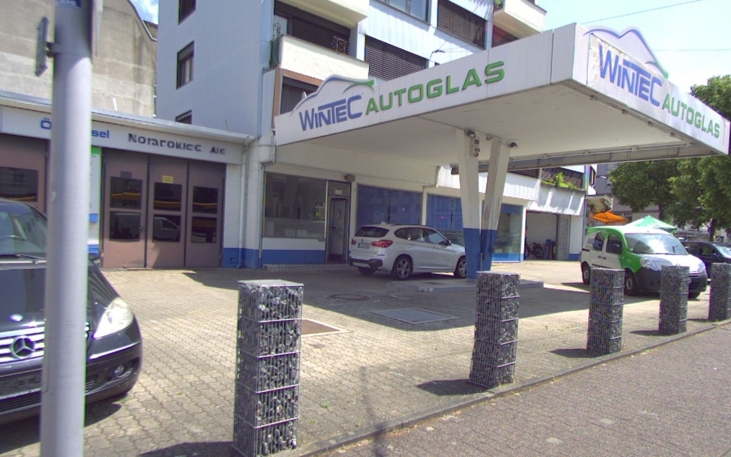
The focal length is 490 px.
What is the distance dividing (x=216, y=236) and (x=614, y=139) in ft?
38.6

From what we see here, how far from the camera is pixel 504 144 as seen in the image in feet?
44.6

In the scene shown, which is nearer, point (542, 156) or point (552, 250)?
point (542, 156)

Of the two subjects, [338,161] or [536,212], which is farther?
[536,212]

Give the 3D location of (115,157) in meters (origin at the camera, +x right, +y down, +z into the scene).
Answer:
(-6.76, -1.84, 13.32)

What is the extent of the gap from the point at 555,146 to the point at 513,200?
9.53 metres

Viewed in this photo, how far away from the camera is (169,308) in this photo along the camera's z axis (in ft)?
25.5

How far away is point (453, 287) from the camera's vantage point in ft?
37.6

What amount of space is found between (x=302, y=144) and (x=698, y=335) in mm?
11543

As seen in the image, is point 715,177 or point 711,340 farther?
point 715,177

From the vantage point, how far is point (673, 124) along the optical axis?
32.5 ft

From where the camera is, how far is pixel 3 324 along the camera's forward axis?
293 centimetres

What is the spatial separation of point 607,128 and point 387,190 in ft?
28.0

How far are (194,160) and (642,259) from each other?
12.6 metres

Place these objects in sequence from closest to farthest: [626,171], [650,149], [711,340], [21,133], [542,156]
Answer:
[711,340] → [21,133] → [650,149] → [542,156] → [626,171]

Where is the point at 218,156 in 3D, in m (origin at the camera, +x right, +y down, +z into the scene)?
(-4.47, -2.10, 14.92)

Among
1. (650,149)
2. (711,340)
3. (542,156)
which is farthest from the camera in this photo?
(542,156)

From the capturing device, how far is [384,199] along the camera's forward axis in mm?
18674

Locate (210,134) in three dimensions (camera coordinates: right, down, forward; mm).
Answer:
(-4520, -2612, 14318)

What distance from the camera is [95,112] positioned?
208 cm

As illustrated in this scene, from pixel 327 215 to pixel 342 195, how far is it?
94 centimetres

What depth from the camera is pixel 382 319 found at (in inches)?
290

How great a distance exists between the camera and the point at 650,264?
39.5 ft
